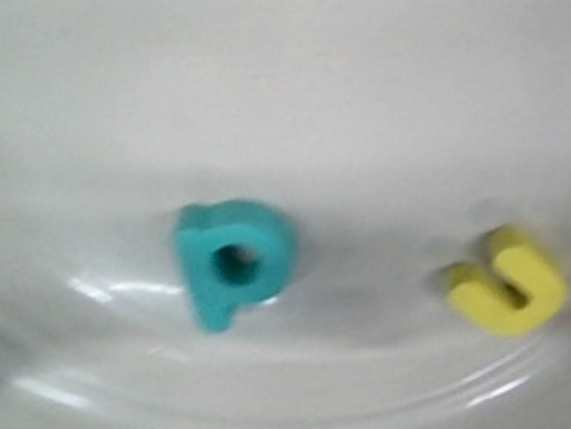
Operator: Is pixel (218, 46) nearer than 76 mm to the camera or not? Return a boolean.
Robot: False
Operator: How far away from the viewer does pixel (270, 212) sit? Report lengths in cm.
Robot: Pixel (270, 212) sits about 18.5 cm away.
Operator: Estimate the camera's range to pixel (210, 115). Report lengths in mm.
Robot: It's about 173 mm away.
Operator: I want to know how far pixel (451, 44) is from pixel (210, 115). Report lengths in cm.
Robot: It's about 5.1 cm.
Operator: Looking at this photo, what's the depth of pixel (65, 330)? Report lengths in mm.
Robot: That's 209 mm.
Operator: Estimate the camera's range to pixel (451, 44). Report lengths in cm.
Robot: Roughly 15.9 cm.
